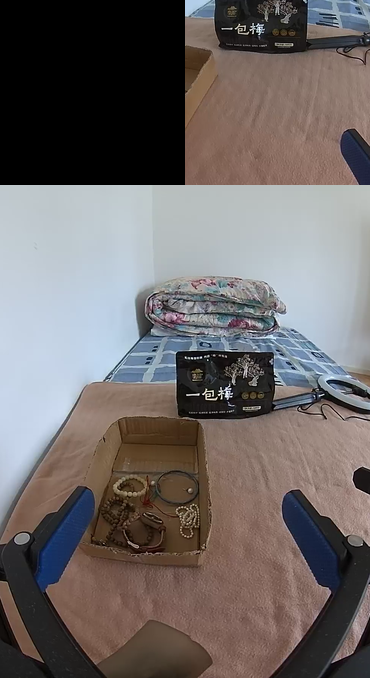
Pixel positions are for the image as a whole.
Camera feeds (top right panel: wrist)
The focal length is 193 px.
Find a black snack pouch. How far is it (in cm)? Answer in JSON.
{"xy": [261, 21], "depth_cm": 47.0}
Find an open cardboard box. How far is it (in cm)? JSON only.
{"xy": [201, 82], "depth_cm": 35.5}
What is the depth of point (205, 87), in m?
0.39
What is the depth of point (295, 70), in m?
0.43
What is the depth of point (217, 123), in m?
0.33
